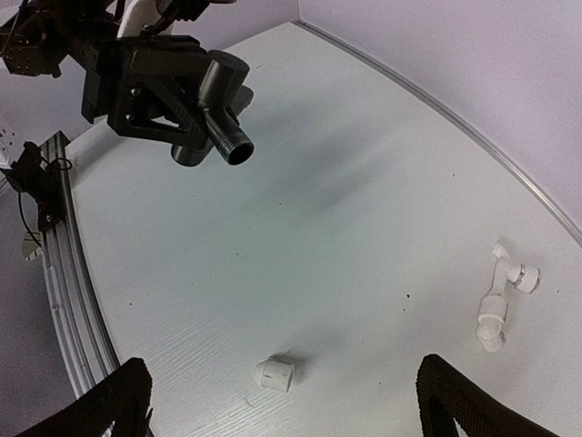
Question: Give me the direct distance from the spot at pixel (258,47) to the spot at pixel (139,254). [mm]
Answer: about 588 mm

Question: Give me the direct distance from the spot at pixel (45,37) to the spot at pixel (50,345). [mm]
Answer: about 467 mm

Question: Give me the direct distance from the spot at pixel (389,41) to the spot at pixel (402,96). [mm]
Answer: about 145 mm

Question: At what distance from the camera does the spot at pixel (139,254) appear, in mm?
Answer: about 473 mm

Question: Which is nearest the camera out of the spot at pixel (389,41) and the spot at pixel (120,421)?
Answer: the spot at pixel (120,421)

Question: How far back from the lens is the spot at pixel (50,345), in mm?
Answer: about 399 mm

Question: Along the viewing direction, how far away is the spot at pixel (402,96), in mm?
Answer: about 570 mm

